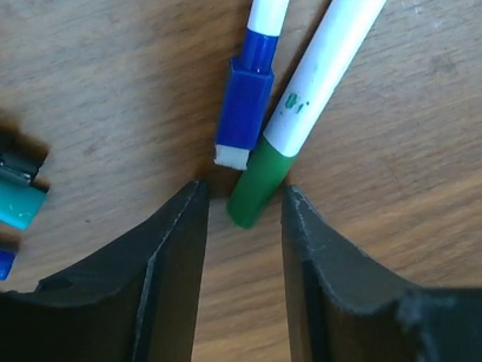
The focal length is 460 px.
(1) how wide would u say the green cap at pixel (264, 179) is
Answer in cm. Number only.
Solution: 1.1
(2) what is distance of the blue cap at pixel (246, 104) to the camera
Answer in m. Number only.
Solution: 0.125
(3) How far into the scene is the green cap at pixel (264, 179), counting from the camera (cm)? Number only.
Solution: 14.0
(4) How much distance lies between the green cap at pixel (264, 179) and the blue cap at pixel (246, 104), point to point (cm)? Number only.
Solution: 2.8
